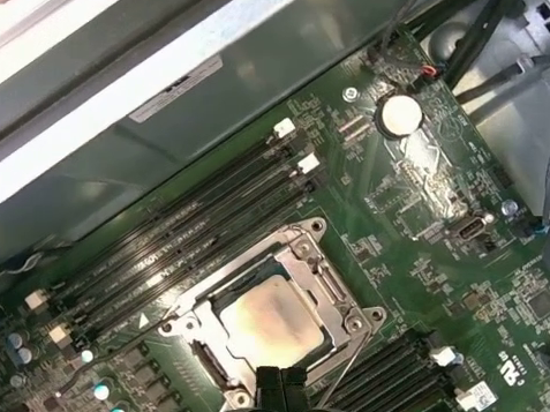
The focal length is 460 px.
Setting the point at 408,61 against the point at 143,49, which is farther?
the point at 408,61

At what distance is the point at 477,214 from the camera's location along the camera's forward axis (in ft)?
0.776

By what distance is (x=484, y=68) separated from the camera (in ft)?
0.841

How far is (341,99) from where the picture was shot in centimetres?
23.7

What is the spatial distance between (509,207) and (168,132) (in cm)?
17.8

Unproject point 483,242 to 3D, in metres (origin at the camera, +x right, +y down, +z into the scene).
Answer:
(0.104, 0.019, 0.234)

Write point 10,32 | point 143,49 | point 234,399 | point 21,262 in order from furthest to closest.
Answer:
point 10,32 → point 234,399 → point 21,262 → point 143,49

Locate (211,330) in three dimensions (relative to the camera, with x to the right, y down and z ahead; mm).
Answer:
(-32, 63, 228)

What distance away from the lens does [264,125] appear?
235 millimetres

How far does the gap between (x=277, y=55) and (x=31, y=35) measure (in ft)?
0.574

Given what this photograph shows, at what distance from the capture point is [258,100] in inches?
8.30

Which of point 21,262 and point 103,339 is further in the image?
point 103,339

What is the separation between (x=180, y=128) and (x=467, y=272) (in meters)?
0.165

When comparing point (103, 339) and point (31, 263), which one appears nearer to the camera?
point (31, 263)

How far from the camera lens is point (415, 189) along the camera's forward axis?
0.239 meters

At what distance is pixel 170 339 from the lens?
0.234 meters

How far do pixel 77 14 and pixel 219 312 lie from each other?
0.185 meters

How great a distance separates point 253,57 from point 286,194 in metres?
0.100

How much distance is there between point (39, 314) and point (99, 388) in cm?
4.8

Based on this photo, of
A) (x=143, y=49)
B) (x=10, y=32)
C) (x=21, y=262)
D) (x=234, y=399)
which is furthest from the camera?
(x=10, y=32)

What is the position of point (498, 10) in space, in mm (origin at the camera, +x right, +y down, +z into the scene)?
(117, -102, 245)

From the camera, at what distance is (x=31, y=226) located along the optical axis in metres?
0.171

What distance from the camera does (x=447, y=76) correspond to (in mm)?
248
